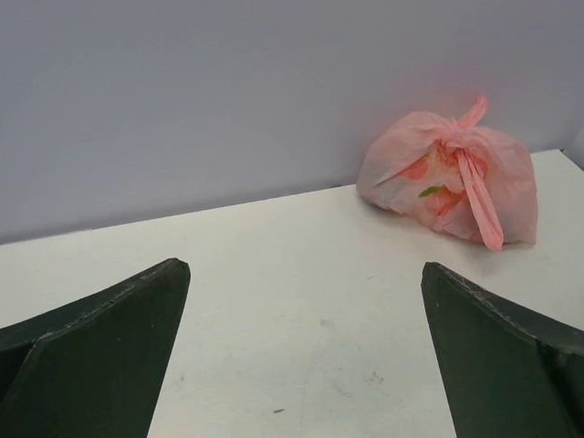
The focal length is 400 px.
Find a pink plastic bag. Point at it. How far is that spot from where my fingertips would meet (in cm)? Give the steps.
Where the fingertips would meet: pixel (302, 268), depth ≈ 14.9 cm
Pink plastic bag: pixel (445, 173), depth ≈ 60.5 cm
Forward = object depth - fingertip depth = 60.5 - 14.9 = 45.6 cm
Right of the fingertips ≈ 20.4 cm
Down from the fingertips ≈ -9.4 cm
Distance = √(forward² + right² + down²) = √(45.6² + 20.4² + (-9.4)²) = 50.8 cm
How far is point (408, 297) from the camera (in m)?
0.573
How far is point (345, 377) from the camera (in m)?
0.489
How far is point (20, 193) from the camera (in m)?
0.563
